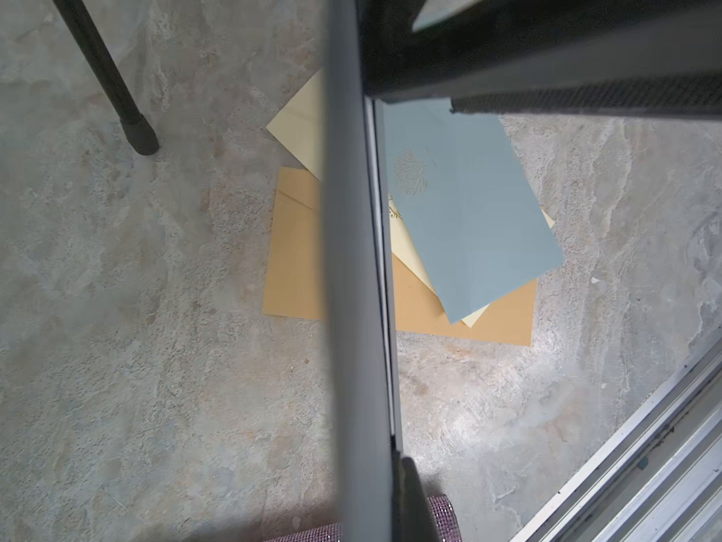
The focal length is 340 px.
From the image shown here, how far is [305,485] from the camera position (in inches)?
10.09

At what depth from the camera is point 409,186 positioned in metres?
0.27

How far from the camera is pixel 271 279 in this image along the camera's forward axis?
0.868 feet

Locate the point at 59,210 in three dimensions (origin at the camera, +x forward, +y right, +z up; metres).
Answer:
(0.269, -0.217, 0.041)

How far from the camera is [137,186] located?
0.27 meters

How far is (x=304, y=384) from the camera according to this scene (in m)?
0.26

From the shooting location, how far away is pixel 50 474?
26.0cm

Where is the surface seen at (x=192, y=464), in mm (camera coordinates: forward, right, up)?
(259, -123, -134)

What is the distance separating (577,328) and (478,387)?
0.10 meters

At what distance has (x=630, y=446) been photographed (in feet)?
0.84

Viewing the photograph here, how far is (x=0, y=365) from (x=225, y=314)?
15.8 centimetres

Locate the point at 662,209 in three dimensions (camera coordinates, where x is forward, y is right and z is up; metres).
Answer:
(0.263, 0.259, 0.049)

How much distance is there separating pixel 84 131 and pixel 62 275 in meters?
0.10

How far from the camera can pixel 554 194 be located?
26.4 centimetres

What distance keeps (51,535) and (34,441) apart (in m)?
0.06

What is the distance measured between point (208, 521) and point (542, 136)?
0.38 metres

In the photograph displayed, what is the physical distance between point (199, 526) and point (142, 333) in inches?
5.52

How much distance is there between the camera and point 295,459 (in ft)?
0.84
